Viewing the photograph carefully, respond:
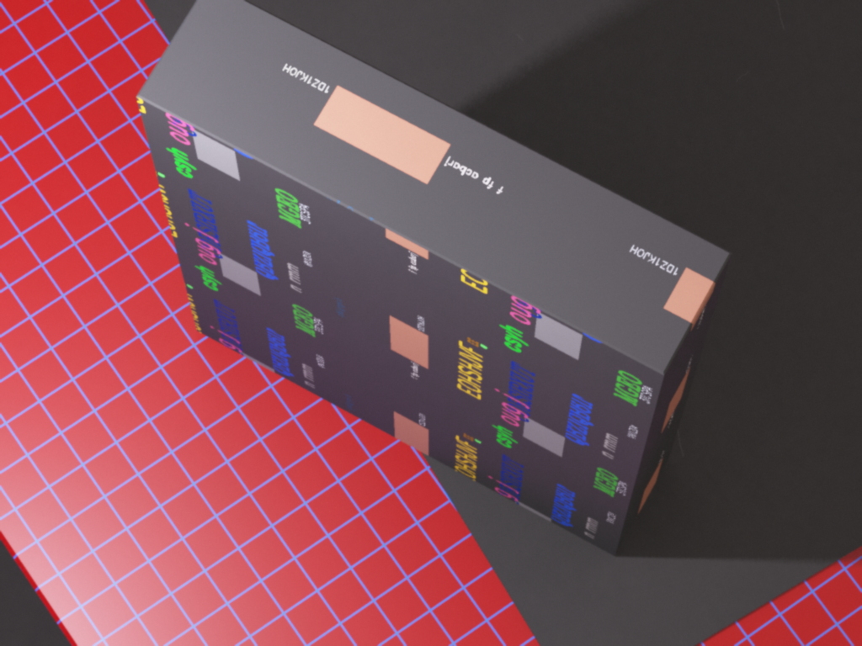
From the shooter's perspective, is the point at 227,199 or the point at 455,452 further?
the point at 455,452

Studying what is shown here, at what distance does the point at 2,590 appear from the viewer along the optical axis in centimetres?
211.3

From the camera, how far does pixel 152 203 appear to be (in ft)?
4.543

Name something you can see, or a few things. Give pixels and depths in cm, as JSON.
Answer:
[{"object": "box", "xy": [427, 268], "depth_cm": 108.6}]

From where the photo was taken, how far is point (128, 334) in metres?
1.366

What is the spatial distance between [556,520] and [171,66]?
0.340 metres

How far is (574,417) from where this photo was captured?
3.813ft

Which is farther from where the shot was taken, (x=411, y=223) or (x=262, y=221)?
(x=262, y=221)

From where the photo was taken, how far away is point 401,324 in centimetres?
117.1

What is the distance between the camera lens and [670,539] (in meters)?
1.336

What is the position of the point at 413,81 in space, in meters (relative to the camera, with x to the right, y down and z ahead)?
(-0.008, -0.113, 1.400)

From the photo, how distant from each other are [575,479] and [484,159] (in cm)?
21.6

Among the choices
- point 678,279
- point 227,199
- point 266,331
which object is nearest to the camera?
point 678,279

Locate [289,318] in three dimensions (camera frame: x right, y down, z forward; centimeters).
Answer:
(-6.0, -0.2, 125.5)

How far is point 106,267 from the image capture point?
1376 millimetres

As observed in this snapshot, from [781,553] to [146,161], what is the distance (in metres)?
0.344

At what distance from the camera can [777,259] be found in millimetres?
1375

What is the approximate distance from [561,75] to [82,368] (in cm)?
26.2
